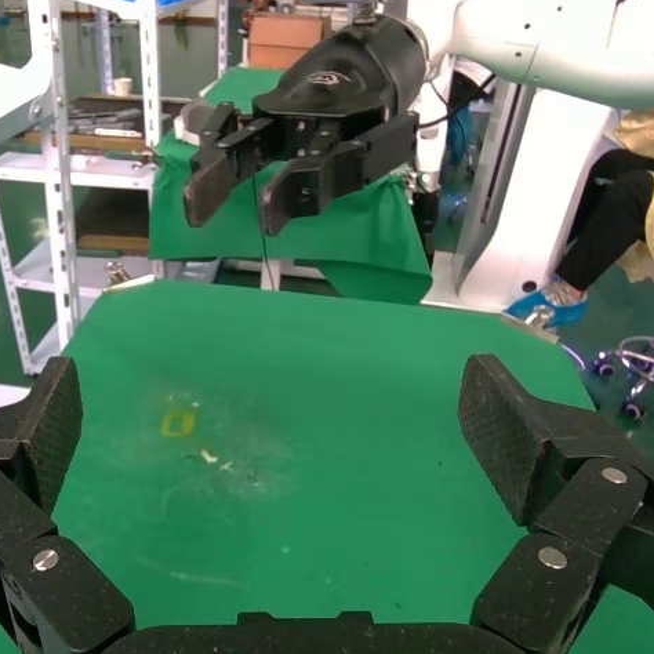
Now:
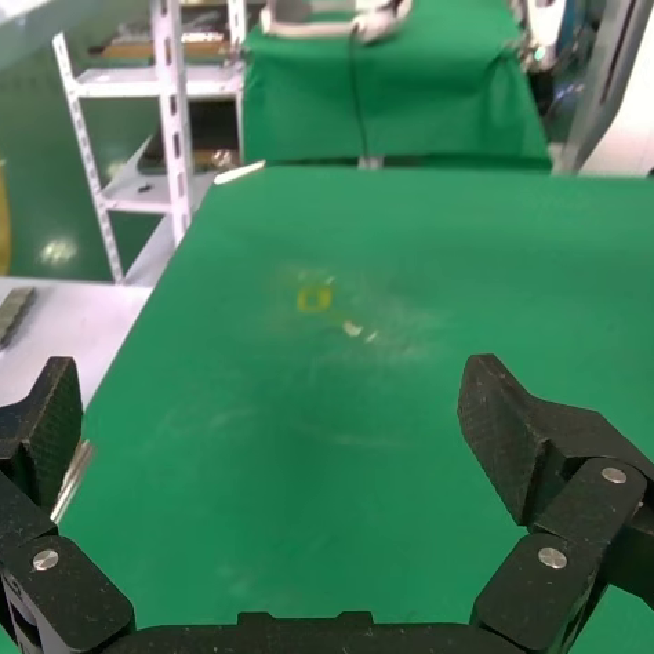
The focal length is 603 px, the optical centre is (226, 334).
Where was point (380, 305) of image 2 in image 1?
[238, 432]
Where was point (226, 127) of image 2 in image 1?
[142, 215]
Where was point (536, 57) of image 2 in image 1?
[420, 182]
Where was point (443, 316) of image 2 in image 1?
[295, 446]
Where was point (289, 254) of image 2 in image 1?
[161, 374]
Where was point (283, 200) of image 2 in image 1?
[165, 317]
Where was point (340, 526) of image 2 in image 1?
out of view
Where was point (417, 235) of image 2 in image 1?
[284, 360]
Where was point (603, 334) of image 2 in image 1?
[433, 470]
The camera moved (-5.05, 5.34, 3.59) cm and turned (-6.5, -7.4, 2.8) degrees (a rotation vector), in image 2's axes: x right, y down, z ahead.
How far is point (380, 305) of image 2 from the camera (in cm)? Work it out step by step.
Match in image 1: (238, 432)
Lens distortion: small
With the camera's turn undone = (238, 432) rotated by (6.5, 7.4, -2.8) degrees = (319, 361)
Disparity in x = 319 - 380 = -61 px
Pixels from centre = 319 - 226 = 93 px
Depth = (focal length · move right - pixels from centre · move ahead) / disparity = (603 · (-5.05) - 93 · 3.59) / (-61) = (-3045.15 - 333.87) / (-61) = -3379.02 / (-61) = 55.4 cm
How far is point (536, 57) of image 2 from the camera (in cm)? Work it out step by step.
Match in image 1: (420, 182)
Lens distortion: small
With the camera's turn undone = (420, 182) rotated by (6.5, 7.4, -2.8) degrees = (509, 84)
Disparity in x = 509 - 536 = -27 px
Pixels from centre = 509 - 226 = 283 px
Depth = (focal length · move right - pixels from centre · move ahead) / disparity = (603 · (-5.05) - 283 · 3.59) / (-27) = (-3045.15 - 1015.97) / (-27) = -4061.12 / (-27) = 150.4 cm
